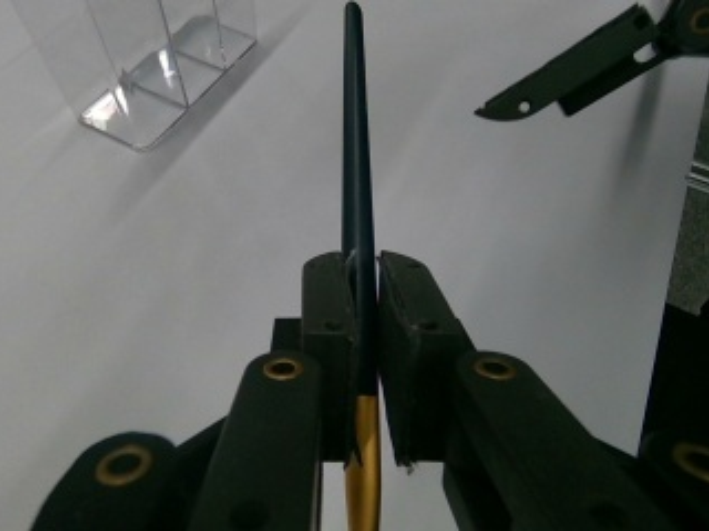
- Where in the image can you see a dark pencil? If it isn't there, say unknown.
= (355, 142)
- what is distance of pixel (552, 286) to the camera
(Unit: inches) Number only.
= 10.0
